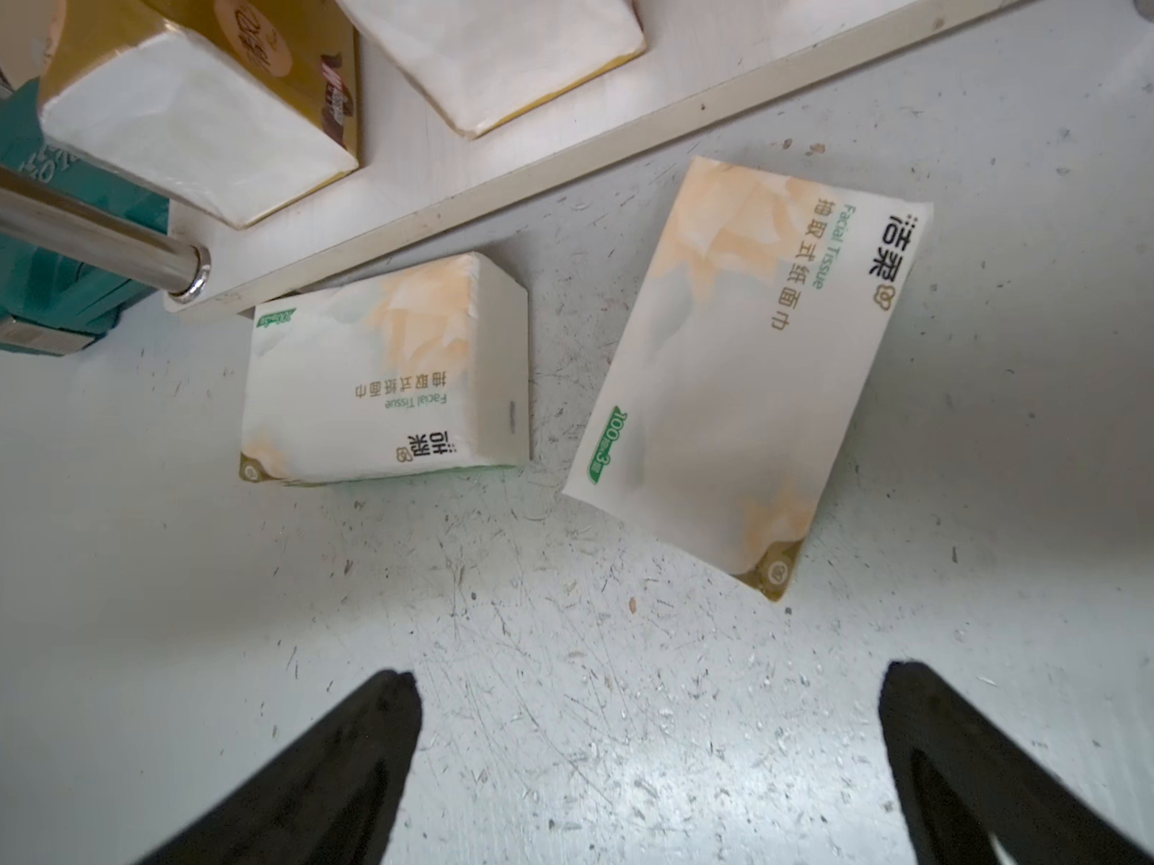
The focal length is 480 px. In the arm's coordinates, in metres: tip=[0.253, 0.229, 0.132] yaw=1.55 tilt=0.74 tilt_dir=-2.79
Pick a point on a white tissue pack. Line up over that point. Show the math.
White tissue pack: pixel (780, 265)
Going straight down, the gripper lands at: (732, 610)
Gap right in the image ≈ 0.029 m
Gap up in the image ≈ 0.120 m
Image right, in the arm's axes = (cos(yaw), sin(yaw)) = (cos(1.55), sin(1.55)) = (0.021, 1.000)
Image up, in the arm's axes = (-sin(yaw), cos(yaw)) = (-1.000, 0.021)
Move = gap right × image right + gap up × image up = 0.029 × (0.021, 1.000) + 0.120 × (-1.000, 0.021) = (-0.119, 0.032) m
Goal = tip + move = (0.253, 0.229) + (-0.119, 0.032) = (0.134, 0.261) m
Distance to move = √((-0.119)² + 0.032²) = 0.123 m
Already lined up (within 0.02 m)? 0.123 ≥ 0.02, so no
